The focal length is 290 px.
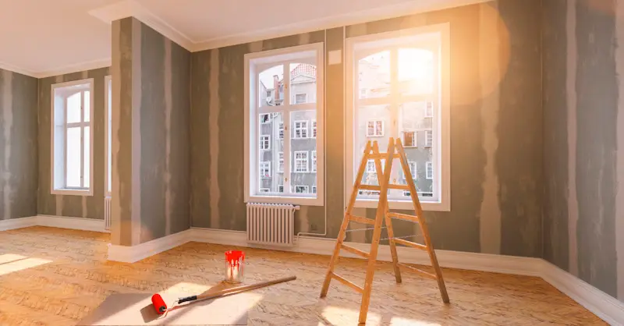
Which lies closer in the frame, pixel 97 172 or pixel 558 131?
pixel 558 131

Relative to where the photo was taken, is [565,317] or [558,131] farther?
[558,131]

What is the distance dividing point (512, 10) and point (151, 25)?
422cm

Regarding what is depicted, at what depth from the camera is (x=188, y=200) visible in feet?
14.3

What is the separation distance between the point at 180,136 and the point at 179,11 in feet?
5.45

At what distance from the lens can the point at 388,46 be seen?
3672 millimetres

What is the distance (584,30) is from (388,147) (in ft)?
6.09

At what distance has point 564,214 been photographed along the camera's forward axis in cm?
255

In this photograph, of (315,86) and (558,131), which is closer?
(558,131)

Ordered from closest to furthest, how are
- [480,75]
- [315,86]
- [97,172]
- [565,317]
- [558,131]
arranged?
1. [565,317]
2. [558,131]
3. [480,75]
4. [315,86]
5. [97,172]

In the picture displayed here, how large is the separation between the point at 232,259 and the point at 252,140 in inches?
74.9

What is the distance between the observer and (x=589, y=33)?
2.26 meters

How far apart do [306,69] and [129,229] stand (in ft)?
10.1

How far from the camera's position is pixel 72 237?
454 centimetres

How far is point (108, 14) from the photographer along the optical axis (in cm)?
345

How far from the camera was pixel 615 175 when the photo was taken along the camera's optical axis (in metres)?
1.98

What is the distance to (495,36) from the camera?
3086mm

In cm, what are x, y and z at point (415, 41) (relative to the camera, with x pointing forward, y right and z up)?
(356, 129, 151)

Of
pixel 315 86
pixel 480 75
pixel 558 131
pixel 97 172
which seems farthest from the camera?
pixel 97 172

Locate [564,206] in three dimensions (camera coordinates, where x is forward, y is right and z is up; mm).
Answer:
(2557, 2256, -387)

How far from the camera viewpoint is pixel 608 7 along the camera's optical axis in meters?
2.08

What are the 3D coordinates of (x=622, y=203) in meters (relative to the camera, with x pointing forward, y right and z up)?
(1.91, 2.07, -0.27)

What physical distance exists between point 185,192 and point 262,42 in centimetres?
247
